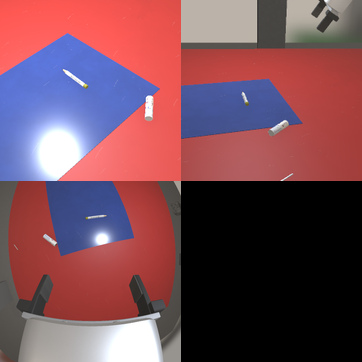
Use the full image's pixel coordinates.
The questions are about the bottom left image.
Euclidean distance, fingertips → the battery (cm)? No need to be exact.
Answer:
roughly 29 cm
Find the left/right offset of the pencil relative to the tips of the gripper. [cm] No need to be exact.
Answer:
right 2 cm
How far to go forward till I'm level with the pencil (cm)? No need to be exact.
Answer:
roughly 32 cm
